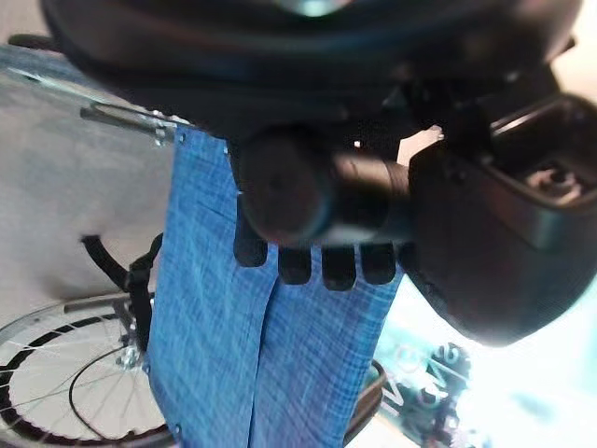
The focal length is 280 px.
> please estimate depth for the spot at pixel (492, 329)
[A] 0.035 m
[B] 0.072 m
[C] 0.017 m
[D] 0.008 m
B
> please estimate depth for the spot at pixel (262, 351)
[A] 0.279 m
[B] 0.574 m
A
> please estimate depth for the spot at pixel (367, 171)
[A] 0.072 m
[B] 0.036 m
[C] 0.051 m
A
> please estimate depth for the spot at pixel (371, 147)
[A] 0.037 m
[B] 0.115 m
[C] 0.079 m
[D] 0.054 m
C
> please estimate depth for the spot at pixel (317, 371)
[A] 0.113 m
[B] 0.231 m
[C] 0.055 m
B
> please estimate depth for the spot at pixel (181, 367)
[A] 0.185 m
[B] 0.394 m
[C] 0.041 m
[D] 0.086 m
B
